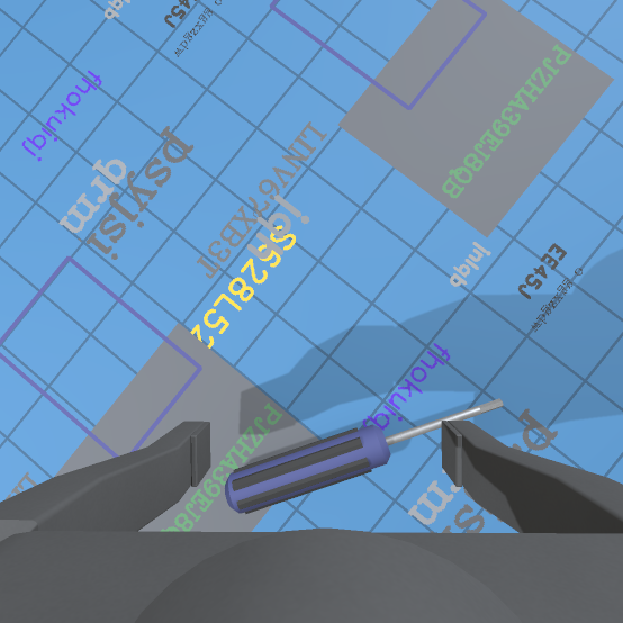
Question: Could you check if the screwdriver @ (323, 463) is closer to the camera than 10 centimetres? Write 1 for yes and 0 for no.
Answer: 0

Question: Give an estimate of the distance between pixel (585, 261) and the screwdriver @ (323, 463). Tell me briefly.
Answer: 14.8 centimetres

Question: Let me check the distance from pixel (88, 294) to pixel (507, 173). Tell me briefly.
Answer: Close to 20.7 centimetres.

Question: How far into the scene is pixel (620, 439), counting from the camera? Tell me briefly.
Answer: Somewhere near 18.2 centimetres.

